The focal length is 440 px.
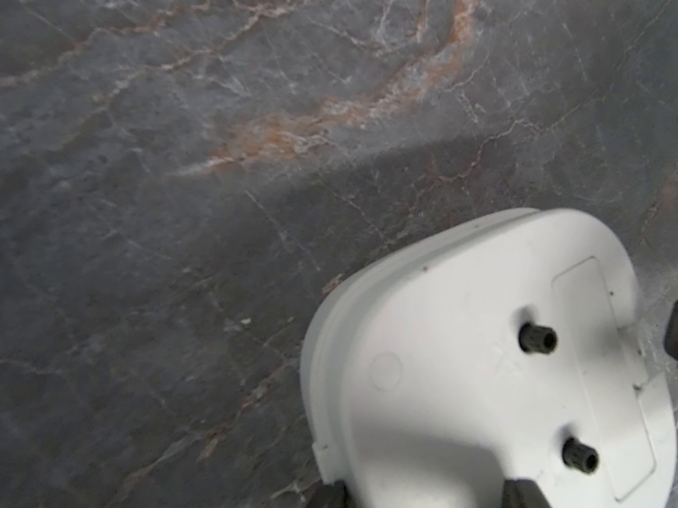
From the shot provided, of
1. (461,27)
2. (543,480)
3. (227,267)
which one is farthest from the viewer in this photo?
(461,27)

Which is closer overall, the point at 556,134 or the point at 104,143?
the point at 104,143

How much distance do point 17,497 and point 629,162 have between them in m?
0.206

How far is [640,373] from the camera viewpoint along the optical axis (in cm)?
10.9

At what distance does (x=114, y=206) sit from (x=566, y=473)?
0.398 ft

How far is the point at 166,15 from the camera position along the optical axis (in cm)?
11.5

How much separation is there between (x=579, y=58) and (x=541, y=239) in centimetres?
9.3

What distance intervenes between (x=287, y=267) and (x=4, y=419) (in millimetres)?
63

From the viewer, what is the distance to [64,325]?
106 mm

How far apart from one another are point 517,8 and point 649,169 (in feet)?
0.271

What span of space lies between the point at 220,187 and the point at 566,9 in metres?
0.139

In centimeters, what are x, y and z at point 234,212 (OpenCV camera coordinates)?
(-2.5, -1.0, 11.6)

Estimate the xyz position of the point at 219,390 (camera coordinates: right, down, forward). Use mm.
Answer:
(-28, 31, 113)

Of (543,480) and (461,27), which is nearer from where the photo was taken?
(543,480)

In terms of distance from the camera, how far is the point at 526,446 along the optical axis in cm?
9.4

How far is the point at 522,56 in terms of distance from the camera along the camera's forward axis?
0.479 feet

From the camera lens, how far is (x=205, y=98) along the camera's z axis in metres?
0.116

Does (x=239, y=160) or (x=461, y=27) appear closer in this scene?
(x=239, y=160)

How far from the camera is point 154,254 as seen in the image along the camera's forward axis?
11.1 centimetres

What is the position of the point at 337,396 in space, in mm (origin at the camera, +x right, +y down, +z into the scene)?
(0, 26, 86)

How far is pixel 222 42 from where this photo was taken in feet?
0.388

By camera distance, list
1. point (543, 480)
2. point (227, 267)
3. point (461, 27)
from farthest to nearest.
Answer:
point (461, 27) > point (227, 267) > point (543, 480)

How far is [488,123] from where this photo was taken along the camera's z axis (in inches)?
5.52
